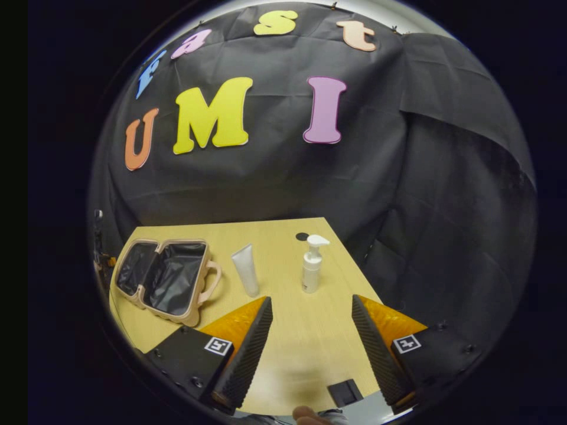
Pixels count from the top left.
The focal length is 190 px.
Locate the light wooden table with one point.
<287, 342>
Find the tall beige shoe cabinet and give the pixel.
no tall beige shoe cabinet in view
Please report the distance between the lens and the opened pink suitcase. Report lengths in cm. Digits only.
48.7
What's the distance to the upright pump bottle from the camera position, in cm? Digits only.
44.2
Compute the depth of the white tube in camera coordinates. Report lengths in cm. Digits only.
43.6
